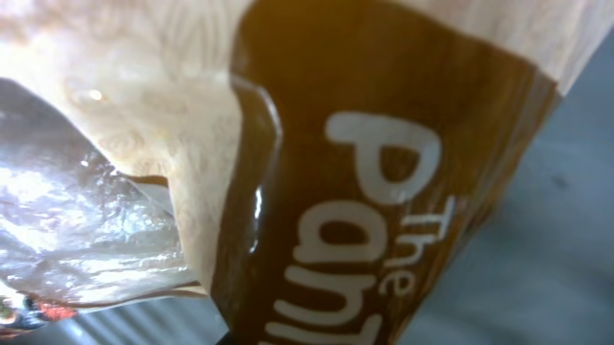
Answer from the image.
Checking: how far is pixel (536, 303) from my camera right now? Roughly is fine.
About 12 centimeters
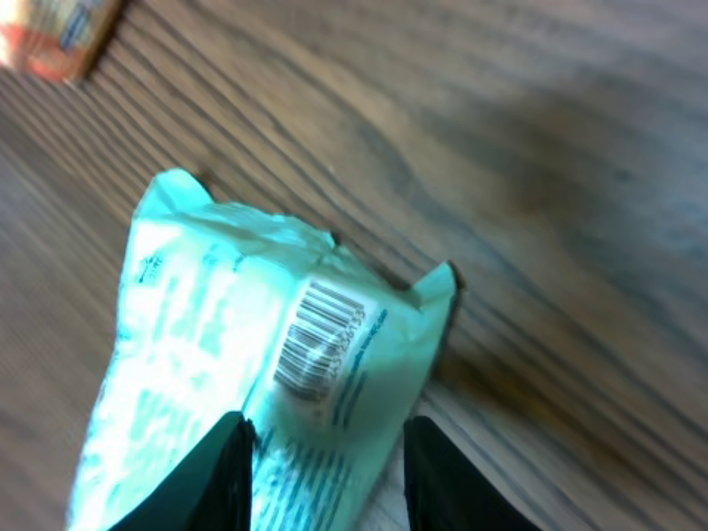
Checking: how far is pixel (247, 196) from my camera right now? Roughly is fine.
About 12 centimeters
